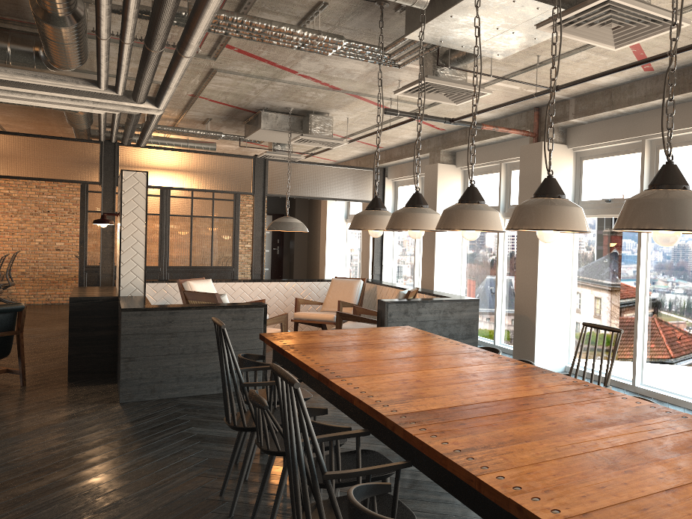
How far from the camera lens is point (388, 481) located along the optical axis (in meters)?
2.86

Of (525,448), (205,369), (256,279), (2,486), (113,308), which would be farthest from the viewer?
(256,279)

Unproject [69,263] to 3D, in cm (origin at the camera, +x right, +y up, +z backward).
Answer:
(-519, -8, -1451)

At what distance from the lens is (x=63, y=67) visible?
225 inches

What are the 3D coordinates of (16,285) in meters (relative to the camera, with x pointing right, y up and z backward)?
(-5.97, -0.49, -14.28)

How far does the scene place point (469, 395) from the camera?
2833 millimetres

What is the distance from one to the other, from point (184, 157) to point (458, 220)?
802 cm

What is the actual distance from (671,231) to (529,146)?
5.46 metres

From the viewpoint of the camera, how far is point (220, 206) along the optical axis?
11593 millimetres

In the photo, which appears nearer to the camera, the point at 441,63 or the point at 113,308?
the point at 441,63

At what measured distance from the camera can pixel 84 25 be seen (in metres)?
4.81

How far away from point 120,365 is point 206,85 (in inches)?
121

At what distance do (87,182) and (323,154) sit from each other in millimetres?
4195

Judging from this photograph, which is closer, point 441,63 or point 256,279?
point 441,63

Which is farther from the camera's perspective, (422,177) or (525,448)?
(422,177)

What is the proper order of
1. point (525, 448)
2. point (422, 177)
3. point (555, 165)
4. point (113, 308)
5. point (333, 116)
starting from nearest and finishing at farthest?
1. point (525, 448)
2. point (555, 165)
3. point (113, 308)
4. point (333, 116)
5. point (422, 177)

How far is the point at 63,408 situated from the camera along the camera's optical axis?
610 centimetres

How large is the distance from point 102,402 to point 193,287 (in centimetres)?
267

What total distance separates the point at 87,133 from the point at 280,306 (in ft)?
11.5

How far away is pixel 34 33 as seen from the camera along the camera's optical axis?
579 centimetres

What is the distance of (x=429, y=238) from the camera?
9671mm

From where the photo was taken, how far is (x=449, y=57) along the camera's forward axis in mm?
4852

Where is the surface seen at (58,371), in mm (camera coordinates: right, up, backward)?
(-2850, -1170, -7695)
